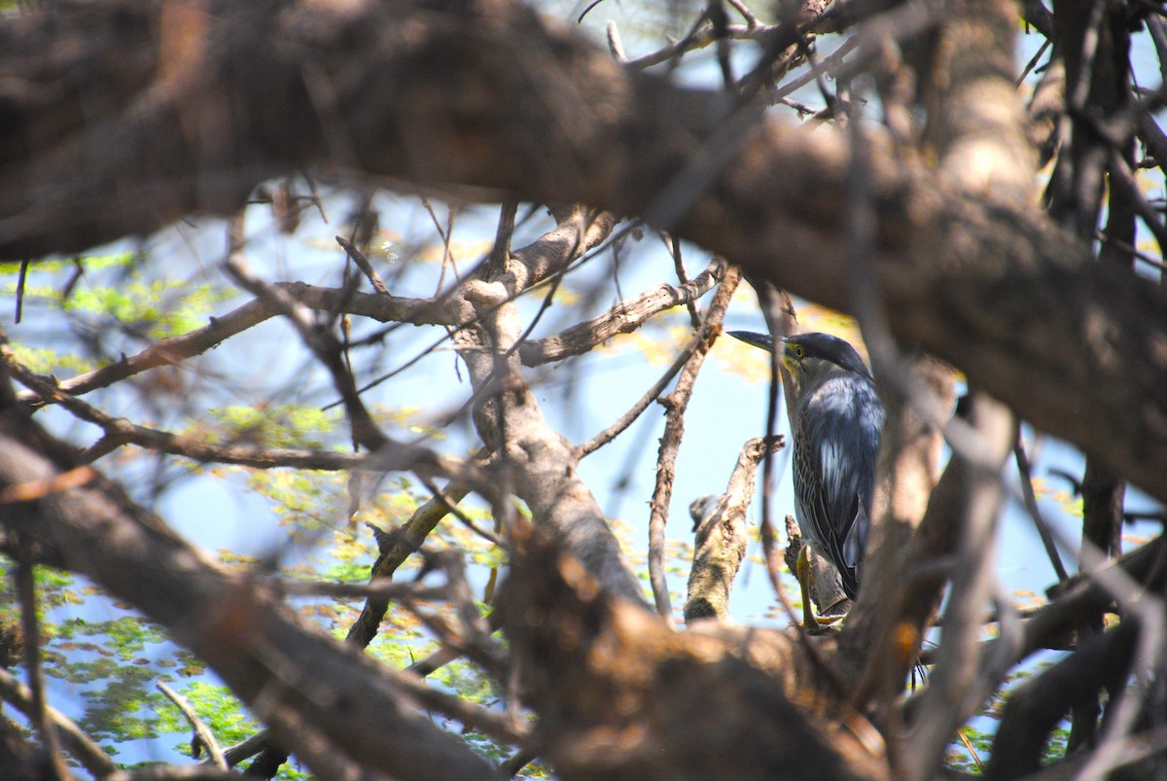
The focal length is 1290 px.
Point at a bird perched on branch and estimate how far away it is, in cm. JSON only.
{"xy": [830, 449], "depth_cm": 118.2}
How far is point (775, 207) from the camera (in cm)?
49.3
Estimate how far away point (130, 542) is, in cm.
52.4
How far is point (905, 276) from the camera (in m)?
0.49
